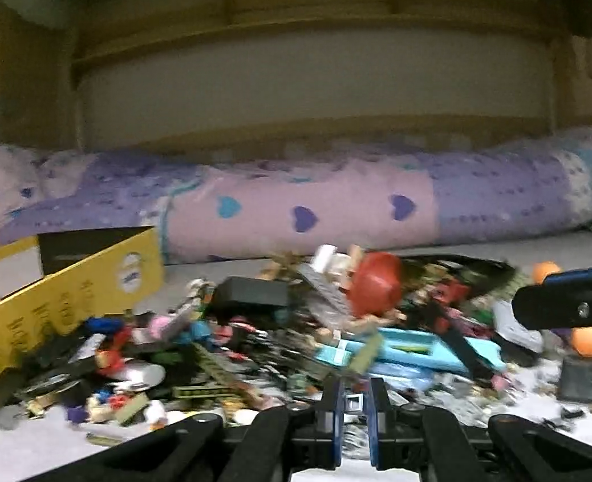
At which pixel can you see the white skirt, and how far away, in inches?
Not in frame.
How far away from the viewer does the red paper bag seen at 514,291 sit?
Red paper bag not found.
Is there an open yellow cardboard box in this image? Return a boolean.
True
